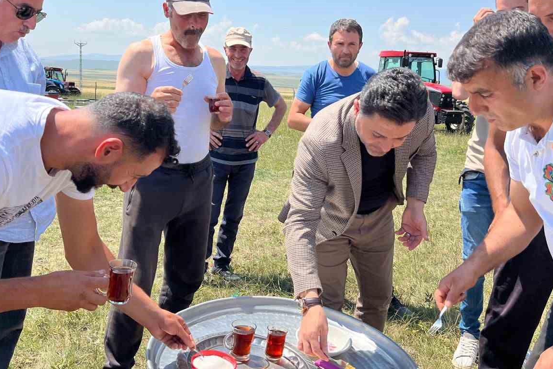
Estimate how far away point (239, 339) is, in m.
2.250
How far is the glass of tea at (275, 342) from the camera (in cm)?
223.8
